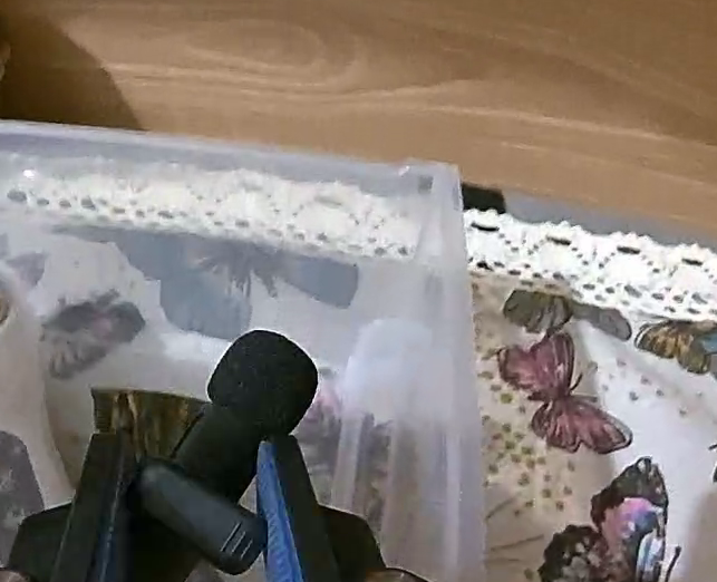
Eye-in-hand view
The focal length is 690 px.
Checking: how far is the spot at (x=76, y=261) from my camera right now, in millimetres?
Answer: 242 mm.
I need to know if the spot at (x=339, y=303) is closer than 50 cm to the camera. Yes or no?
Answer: Yes.
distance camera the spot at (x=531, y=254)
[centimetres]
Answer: 28.1 cm.
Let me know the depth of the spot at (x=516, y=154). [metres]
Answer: 0.336 m.
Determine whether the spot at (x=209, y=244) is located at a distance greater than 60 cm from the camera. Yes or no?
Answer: No.
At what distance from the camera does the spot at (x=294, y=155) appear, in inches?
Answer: 7.4 in.
